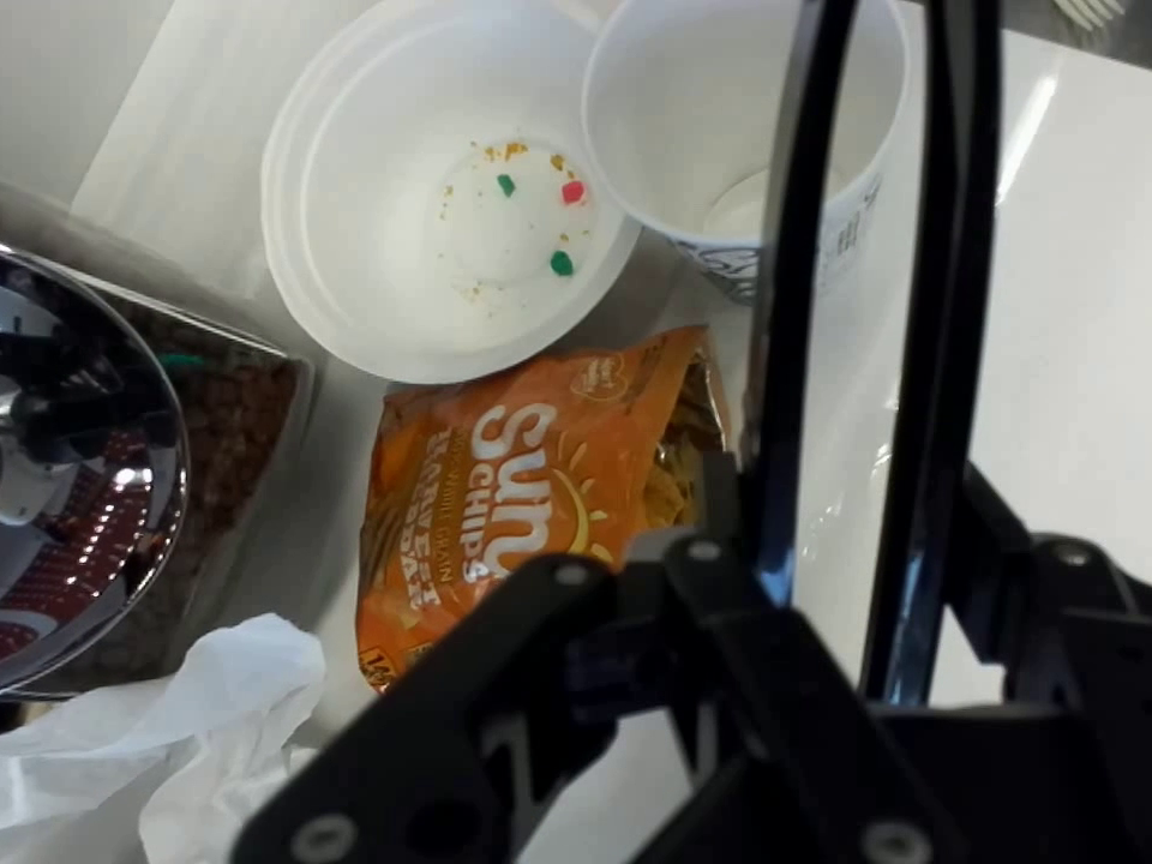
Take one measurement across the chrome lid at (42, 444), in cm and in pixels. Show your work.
Real size ≈ 11.6 cm
Edges: (42, 265), (42, 677)
Size in pixels = 677 - 265 = 412 px
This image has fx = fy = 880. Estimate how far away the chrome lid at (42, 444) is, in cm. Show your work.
Distance from the camera = focal length * real size / size in pixels = 880 * 11.6 / 412 = 24.8 cm
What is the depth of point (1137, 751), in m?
0.081
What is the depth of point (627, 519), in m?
0.244
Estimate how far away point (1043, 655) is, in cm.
10.8
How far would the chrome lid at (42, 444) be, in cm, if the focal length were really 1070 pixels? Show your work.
Distance from the camera = focal length * real size / size in pixels = 1070 * 11.6 / 412 = 30.1 cm
